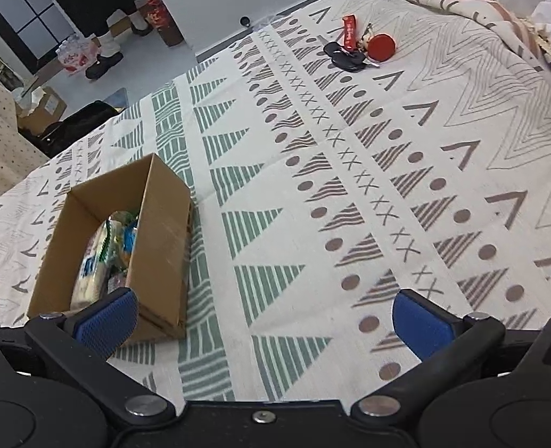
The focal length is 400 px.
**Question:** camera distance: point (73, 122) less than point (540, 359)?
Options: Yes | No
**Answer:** No

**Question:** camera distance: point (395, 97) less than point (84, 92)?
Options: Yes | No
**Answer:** Yes

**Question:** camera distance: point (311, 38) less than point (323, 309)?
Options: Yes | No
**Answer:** No

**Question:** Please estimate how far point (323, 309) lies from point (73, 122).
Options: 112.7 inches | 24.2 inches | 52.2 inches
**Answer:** 52.2 inches

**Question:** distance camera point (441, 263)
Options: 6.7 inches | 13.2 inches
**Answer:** 13.2 inches

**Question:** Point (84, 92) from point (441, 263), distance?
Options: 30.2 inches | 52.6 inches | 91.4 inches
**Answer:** 91.4 inches

